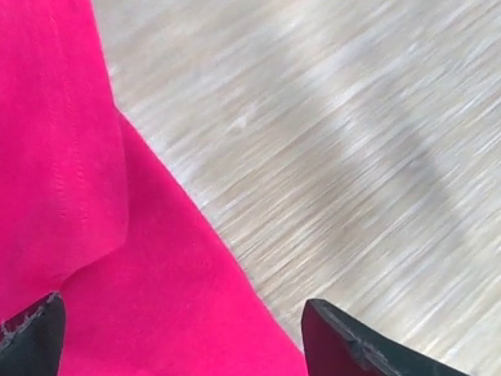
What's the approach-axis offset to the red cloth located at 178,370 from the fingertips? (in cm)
Roughly 1.4 cm.
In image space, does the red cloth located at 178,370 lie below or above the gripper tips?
Below.
